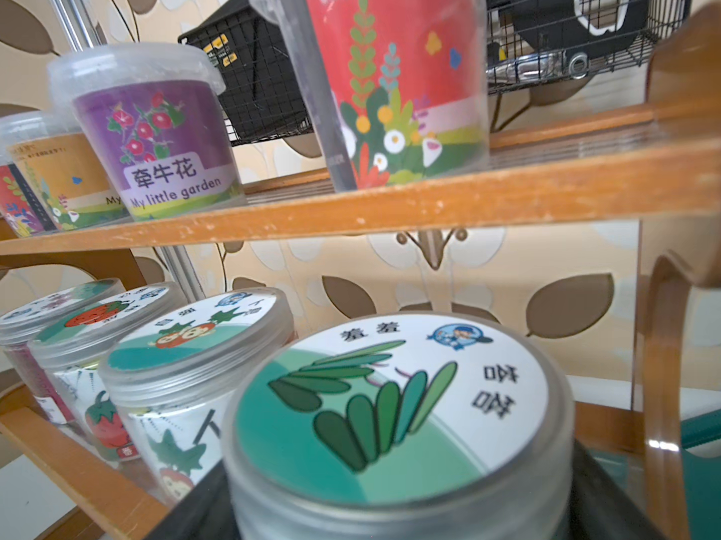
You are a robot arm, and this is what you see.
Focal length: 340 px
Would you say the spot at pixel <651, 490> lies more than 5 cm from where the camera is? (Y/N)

Y

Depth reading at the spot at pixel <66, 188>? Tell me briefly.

23.2 cm.

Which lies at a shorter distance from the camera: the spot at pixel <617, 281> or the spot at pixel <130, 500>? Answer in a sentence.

I'd say the spot at pixel <130, 500>.

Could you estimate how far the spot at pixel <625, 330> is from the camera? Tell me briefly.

Estimated at 34.8 cm.

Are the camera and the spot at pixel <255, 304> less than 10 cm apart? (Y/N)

N

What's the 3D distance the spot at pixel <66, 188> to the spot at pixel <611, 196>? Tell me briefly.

About 28.9 cm apart.

